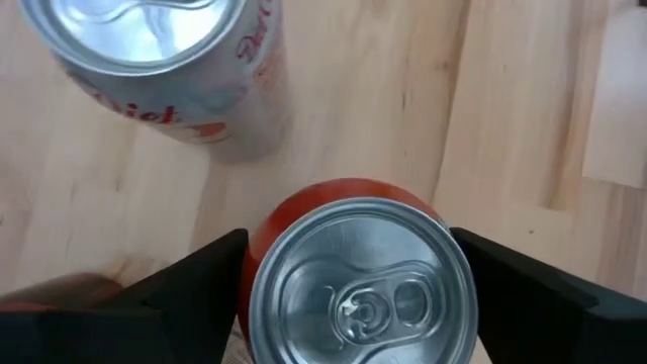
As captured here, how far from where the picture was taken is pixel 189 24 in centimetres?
7.3

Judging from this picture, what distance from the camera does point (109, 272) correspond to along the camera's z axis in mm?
184

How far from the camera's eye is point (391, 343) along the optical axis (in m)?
0.08

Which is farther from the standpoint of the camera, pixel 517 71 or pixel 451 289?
pixel 517 71

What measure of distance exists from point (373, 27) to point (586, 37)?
13.9 centimetres

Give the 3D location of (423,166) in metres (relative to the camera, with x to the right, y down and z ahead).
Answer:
(0.062, -0.011, 0.199)

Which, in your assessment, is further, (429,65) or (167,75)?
(429,65)

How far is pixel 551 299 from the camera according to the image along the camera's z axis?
6.5cm

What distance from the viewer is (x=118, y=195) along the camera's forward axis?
0.19 meters

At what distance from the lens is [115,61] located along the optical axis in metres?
0.07

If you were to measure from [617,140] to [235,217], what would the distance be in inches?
9.63

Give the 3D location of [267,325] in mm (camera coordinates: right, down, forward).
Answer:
(-12, 32, 75)

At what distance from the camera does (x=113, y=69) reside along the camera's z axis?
0.07 meters

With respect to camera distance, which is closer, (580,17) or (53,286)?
(53,286)

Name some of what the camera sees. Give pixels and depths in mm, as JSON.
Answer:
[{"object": "silver Diet Coke can", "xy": [172, 71], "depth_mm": 76}, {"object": "silver lid", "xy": [359, 288], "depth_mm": 78}]

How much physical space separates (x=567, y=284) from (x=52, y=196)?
0.23 meters

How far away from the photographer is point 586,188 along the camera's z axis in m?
0.21

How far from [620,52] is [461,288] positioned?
0.766 ft
